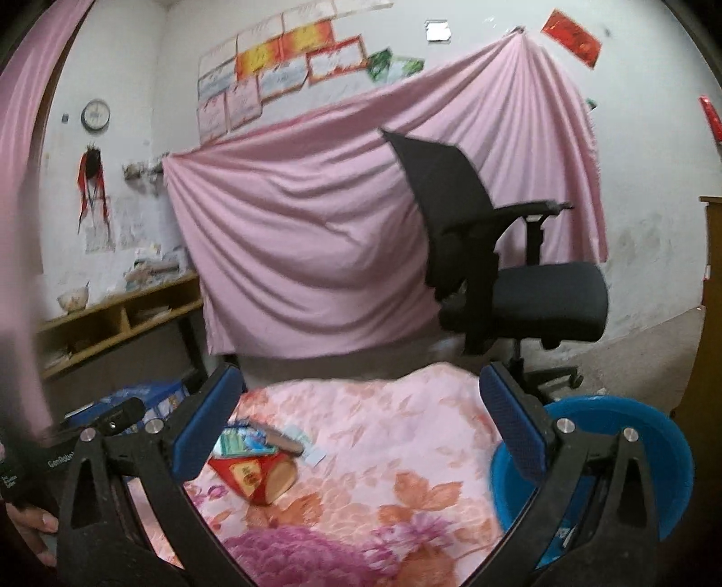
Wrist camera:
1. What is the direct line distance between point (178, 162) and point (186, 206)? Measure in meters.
0.262 meters
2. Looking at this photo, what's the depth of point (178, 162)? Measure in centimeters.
110.8 centimeters
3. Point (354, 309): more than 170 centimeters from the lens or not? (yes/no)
No
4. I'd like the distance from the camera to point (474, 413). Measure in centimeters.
26.9 centimeters
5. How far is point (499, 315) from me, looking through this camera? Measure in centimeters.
49.9 centimeters
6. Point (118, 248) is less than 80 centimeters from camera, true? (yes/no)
No
